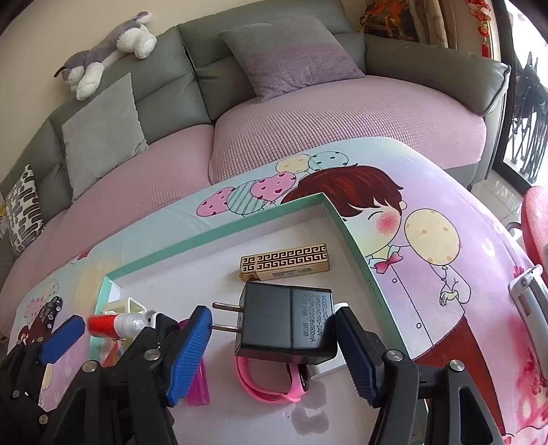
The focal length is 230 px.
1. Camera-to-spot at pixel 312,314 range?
111 millimetres.
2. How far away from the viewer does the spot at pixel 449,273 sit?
151 millimetres.
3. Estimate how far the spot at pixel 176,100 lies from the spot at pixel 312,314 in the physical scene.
939 millimetres.
